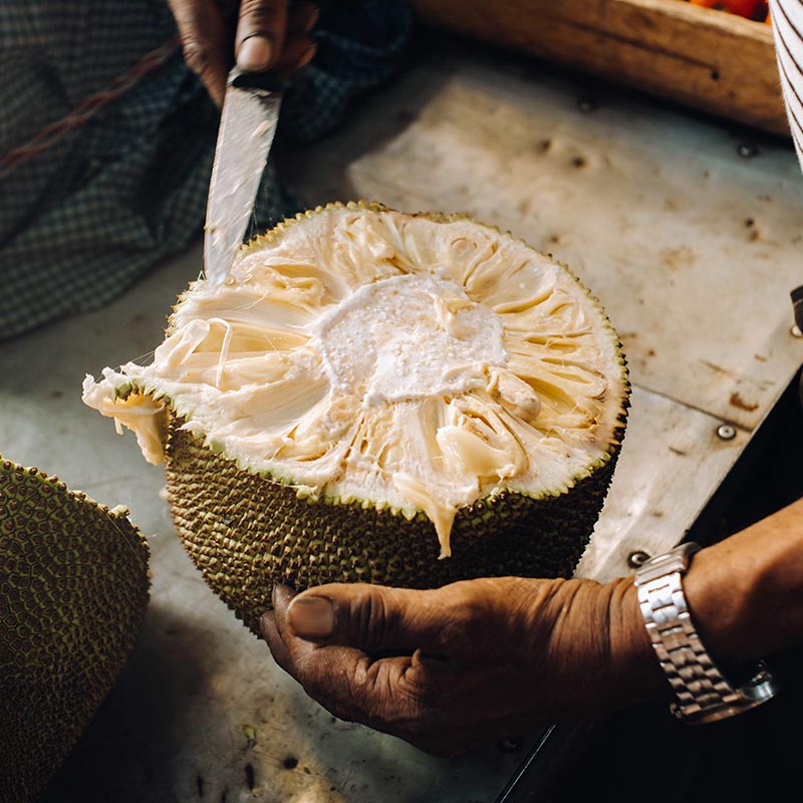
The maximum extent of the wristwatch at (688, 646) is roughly 70 millimetres.
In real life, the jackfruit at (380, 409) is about 234 millimetres long.
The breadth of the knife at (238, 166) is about 23 millimetres.
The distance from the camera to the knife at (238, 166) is 663 millimetres.
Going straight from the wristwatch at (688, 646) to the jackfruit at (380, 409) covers 162 millimetres.
